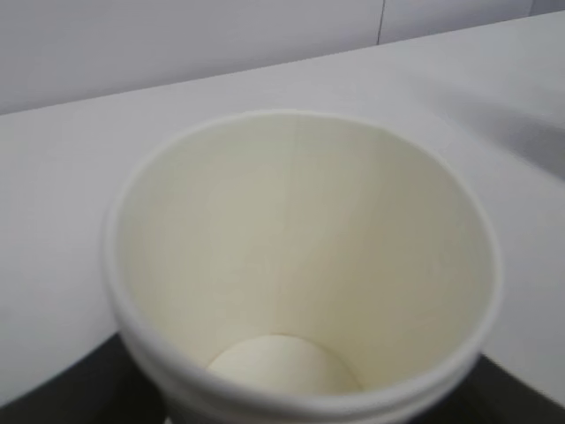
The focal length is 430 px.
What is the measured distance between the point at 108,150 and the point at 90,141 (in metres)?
0.017

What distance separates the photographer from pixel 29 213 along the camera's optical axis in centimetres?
21.1

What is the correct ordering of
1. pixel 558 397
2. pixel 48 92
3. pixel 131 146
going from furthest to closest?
pixel 48 92, pixel 131 146, pixel 558 397

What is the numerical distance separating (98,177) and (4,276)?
7.5 centimetres

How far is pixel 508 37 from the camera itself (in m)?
0.493

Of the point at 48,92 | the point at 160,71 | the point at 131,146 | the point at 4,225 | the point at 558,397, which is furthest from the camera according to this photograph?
the point at 160,71

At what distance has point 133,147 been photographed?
0.871 ft

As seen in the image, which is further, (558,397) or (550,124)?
(550,124)

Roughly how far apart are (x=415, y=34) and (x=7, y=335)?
482mm

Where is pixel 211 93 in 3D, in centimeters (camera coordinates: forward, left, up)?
(33.7, 5.5, 8.1)

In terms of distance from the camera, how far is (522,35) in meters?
0.502

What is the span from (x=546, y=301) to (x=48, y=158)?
26.0 centimetres

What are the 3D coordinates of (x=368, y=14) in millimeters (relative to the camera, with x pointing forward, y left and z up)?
(442, -87, 185)

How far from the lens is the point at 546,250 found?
0.662 feet

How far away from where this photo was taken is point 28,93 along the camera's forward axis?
0.302 metres

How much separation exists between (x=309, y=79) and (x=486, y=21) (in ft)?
1.105

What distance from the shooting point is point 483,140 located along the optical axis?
289 millimetres

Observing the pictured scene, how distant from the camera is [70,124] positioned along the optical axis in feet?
0.939

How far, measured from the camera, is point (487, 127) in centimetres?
30.5

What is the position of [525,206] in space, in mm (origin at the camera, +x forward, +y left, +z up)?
(230, -128, -5)

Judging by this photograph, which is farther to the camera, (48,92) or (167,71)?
(167,71)

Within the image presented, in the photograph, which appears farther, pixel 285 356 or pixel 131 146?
pixel 131 146

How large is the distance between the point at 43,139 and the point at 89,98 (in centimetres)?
7.1
